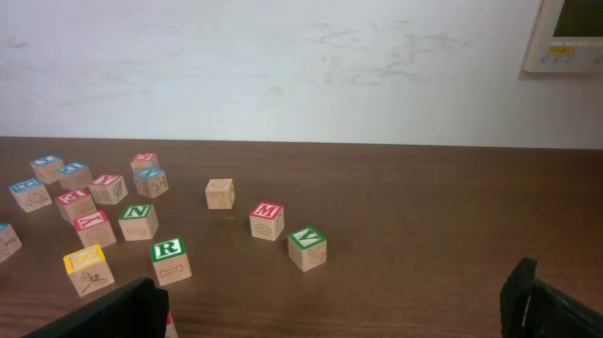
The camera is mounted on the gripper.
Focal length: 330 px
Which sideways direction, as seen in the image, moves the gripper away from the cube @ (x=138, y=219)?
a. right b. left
a. right
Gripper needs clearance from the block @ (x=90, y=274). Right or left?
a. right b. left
a. right
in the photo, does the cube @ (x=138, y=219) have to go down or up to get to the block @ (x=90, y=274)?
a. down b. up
a. down
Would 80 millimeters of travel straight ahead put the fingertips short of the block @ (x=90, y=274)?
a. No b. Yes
b. Yes
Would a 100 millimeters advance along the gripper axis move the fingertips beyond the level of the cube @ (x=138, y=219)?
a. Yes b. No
b. No
